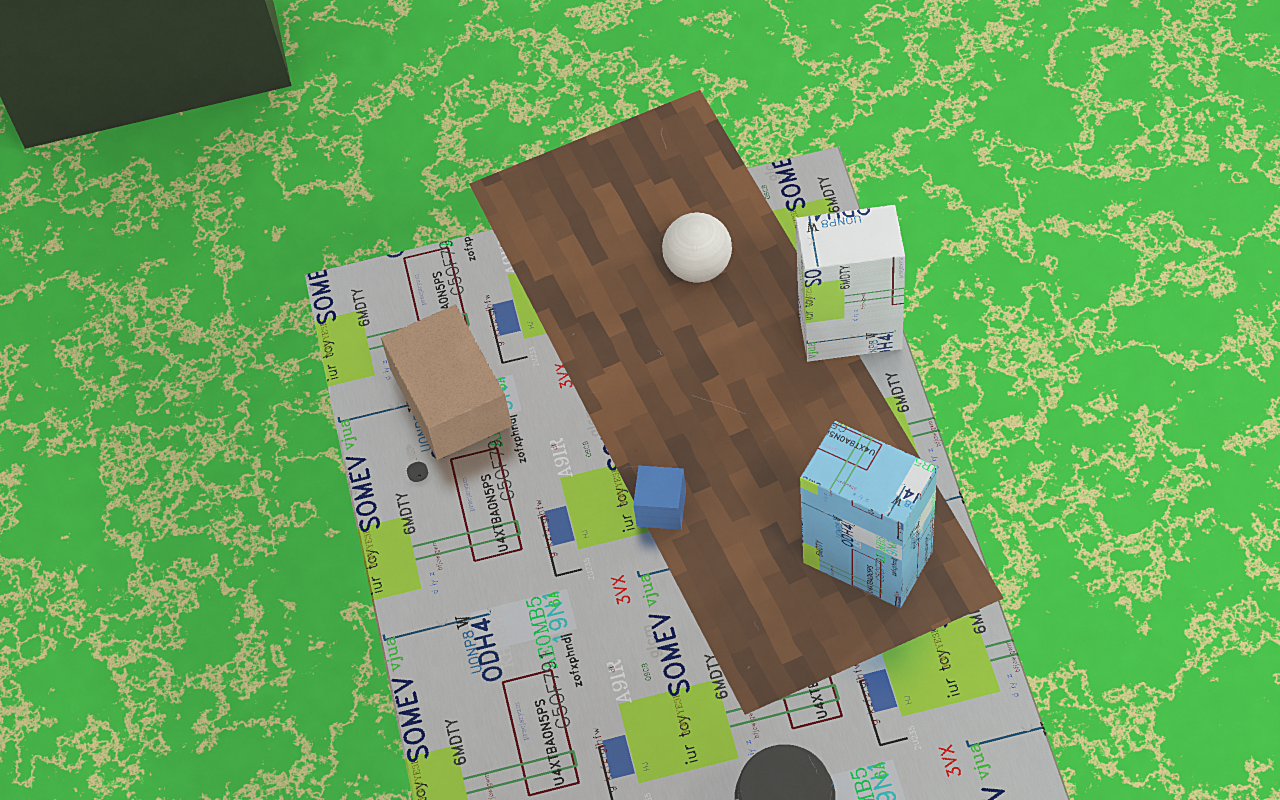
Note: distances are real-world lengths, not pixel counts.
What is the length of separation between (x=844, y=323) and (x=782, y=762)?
0.47 meters

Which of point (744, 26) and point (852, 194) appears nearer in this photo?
point (852, 194)

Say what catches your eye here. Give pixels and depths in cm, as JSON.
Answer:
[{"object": "key", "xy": [415, 466], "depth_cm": 234.7}]

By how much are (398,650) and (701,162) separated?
1.945 ft

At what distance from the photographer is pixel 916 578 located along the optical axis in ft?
7.38

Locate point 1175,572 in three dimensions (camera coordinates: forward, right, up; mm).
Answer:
(3123, 664, -214)

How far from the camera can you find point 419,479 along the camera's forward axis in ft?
7.67

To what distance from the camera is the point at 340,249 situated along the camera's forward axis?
11.373 ft

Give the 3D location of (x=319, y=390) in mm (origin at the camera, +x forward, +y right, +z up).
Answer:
(3352, -426, 13)

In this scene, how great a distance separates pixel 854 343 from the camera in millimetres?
2358

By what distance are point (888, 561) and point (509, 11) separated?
1.69m

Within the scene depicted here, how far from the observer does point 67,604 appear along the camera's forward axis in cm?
321.4

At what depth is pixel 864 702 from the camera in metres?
2.20

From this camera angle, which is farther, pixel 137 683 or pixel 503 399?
pixel 137 683

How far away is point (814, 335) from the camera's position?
2339 millimetres

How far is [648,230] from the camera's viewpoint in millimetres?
2468

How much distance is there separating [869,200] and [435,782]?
1479mm

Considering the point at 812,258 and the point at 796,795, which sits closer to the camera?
the point at 796,795
